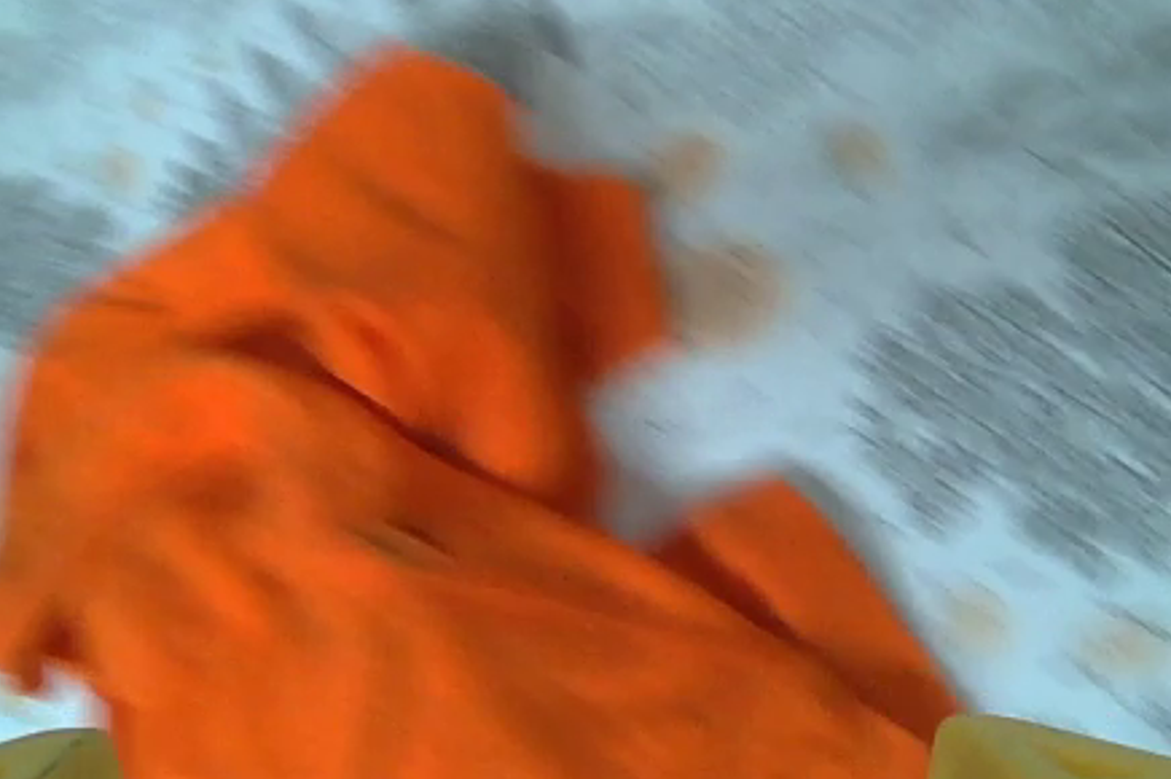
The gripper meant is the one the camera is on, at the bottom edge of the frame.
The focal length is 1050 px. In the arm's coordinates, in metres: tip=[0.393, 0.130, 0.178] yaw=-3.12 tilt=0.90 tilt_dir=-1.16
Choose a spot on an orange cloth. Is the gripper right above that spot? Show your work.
Orange cloth: at (471, 756)
Going straight down, the gripper lands at: (817, 771)
Gap right in the picture: about -0.061 m
Gap up in the picture: about 0.004 m
Picture right, in the arm's axes = (cos(yaw), sin(yaw)) = (cos(-3.12), sin(-3.12)) = (-1.000, -0.022)
Picture up, in the arm's axes = (-sin(yaw), cos(yaw)) = (0.022, -1.000)
Move = gap right * picture right + gap up * picture up = -0.061 * (-1.000, -0.022) + 0.004 * (0.022, -1.000) = (0.061, -0.003) m
Target = tip + move = (0.393, 0.130) + (0.061, -0.003) = (0.454, 0.127) m
Distance to move = sqrt(0.061^2 + (-0.003)^2) = 0.061 m
Lined up (within 0.02 m)? 0.061 >= 0.02, so no
